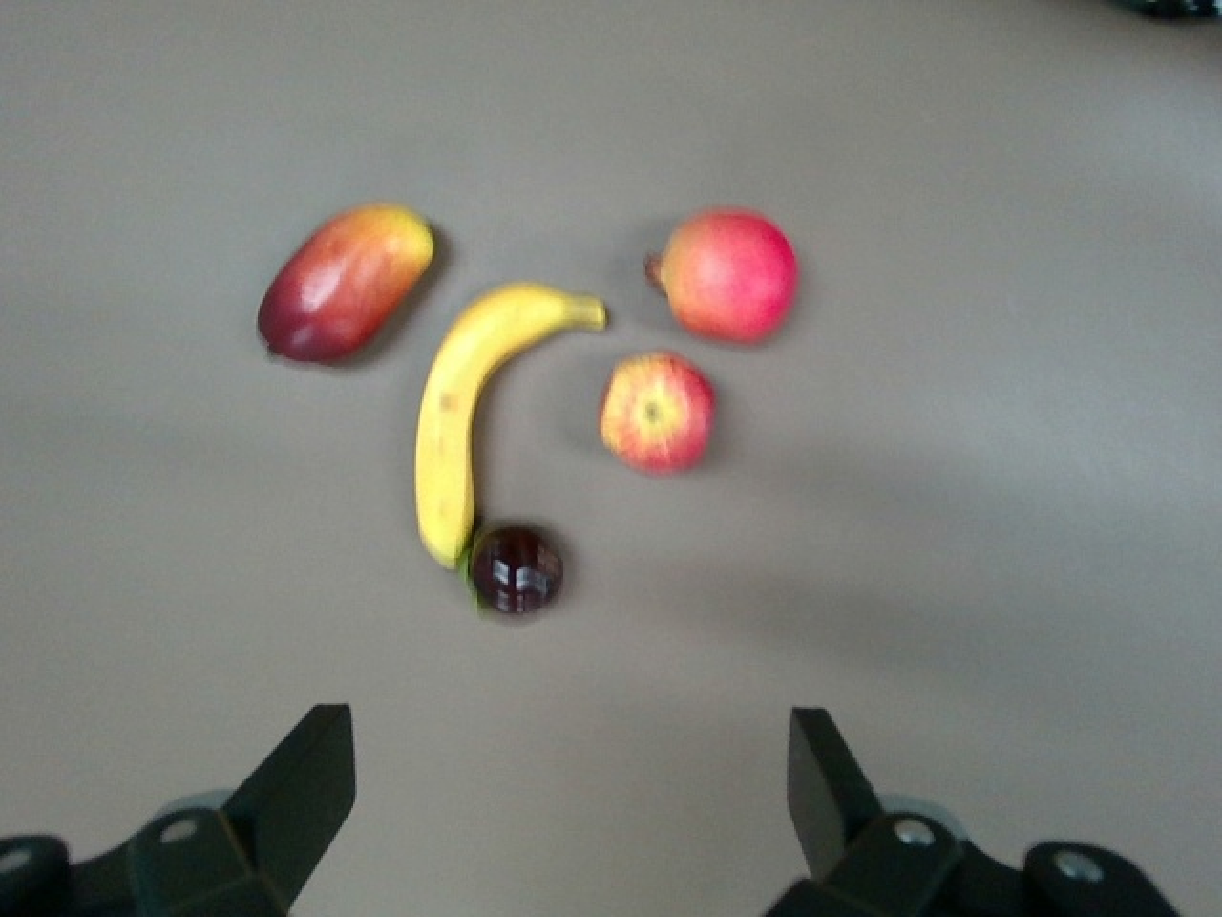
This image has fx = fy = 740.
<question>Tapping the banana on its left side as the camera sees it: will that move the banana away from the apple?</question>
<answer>no</answer>
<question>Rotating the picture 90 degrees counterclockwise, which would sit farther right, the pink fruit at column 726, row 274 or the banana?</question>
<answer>the banana</answer>
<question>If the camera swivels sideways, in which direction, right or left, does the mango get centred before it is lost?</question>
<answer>left</answer>
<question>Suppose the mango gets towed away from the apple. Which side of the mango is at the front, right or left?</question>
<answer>left</answer>
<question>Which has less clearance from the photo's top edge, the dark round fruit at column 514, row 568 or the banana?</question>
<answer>the banana</answer>
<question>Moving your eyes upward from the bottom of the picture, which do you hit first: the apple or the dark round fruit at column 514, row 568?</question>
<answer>the dark round fruit</answer>
